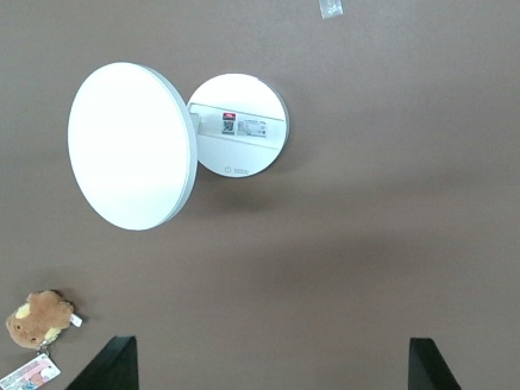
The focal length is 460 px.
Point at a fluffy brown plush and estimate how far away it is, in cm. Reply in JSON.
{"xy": [36, 324], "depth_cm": 58.3}
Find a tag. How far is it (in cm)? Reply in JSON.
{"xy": [36, 371], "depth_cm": 62.7}
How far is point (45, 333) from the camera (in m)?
0.58
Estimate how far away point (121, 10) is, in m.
0.54
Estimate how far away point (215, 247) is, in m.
0.58
